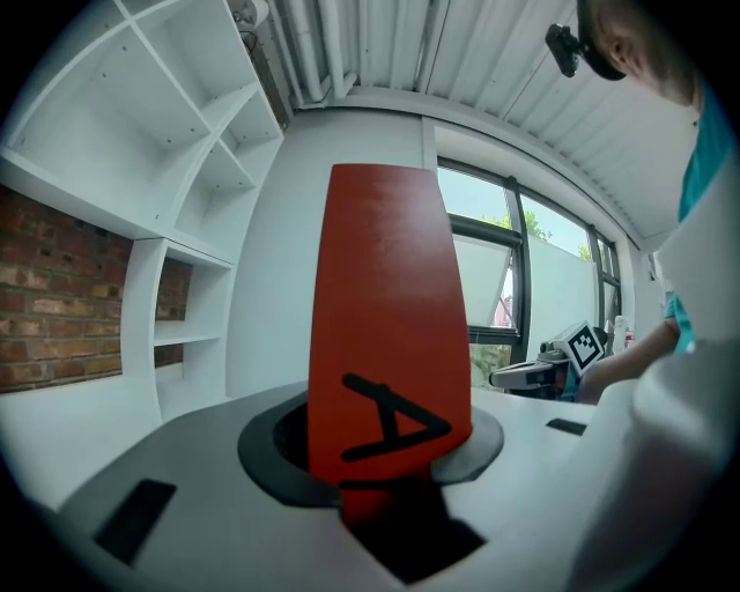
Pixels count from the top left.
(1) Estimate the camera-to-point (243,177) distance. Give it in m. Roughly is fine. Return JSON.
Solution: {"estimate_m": 0.49}
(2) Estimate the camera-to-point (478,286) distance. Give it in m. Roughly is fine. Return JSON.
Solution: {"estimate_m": 1.29}
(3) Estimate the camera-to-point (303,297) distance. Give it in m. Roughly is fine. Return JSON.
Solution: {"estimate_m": 0.87}
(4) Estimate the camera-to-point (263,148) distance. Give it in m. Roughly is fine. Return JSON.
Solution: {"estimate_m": 0.59}
